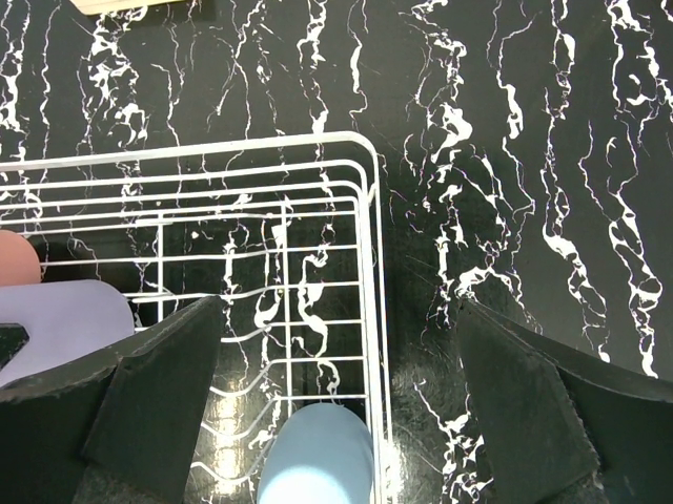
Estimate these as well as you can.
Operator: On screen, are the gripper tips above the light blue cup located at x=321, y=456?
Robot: Yes.
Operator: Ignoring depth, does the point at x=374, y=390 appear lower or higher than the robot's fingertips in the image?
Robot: Lower.
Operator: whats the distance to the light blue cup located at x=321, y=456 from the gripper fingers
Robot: 12.1cm.
